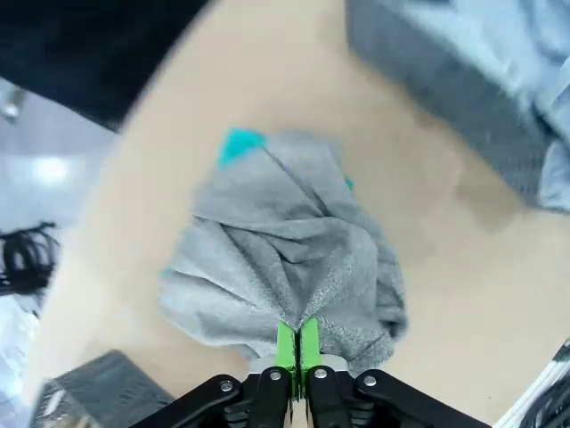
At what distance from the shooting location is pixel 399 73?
257mm

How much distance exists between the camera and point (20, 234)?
52.38 inches

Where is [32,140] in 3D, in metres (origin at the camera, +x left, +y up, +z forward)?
(1.349, 0.398, 1.333)

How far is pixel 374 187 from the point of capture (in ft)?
0.990

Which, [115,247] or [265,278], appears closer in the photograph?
[265,278]

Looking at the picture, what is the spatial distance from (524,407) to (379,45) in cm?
48.1

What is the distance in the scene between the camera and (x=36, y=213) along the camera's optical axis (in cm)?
136.4

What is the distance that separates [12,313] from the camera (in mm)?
1377

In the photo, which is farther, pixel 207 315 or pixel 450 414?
pixel 207 315

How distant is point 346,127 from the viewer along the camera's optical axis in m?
0.299

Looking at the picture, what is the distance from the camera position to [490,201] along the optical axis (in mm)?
288

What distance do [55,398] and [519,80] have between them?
0.542m

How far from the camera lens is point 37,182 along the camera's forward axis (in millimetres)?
1347

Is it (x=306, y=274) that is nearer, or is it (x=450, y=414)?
(x=450, y=414)

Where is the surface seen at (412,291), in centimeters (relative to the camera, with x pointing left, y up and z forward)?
(-13.1, -7.8, 30.5)

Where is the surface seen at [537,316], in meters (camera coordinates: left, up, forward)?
(-0.304, -0.122, 0.287)

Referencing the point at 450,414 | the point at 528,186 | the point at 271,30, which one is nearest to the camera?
the point at 450,414

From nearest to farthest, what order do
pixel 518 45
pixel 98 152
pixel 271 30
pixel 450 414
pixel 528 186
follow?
pixel 450 414 → pixel 518 45 → pixel 528 186 → pixel 271 30 → pixel 98 152

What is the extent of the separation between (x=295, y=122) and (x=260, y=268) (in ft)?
0.547

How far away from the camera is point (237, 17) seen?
0.298 meters

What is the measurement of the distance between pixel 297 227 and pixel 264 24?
21.9 centimetres

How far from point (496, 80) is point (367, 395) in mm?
184

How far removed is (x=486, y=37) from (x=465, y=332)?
29.1 cm
